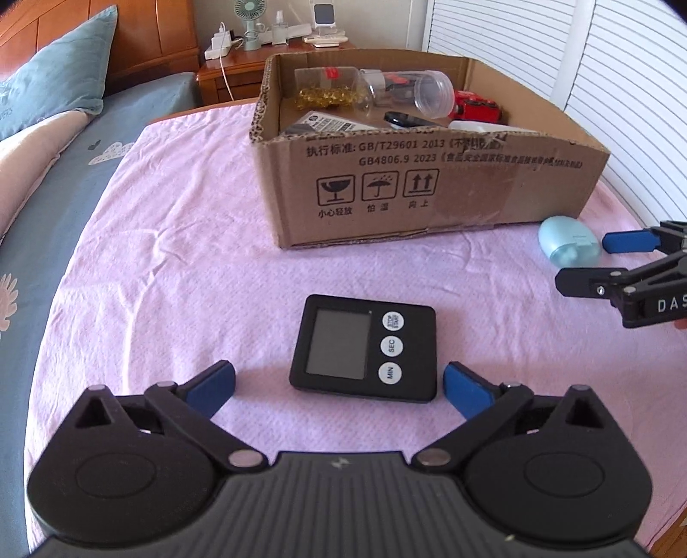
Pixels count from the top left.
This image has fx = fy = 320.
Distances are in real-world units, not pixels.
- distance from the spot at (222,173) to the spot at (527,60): 77 centimetres.
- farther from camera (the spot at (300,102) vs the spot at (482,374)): The spot at (300,102).
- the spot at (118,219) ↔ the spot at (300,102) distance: 21 centimetres.
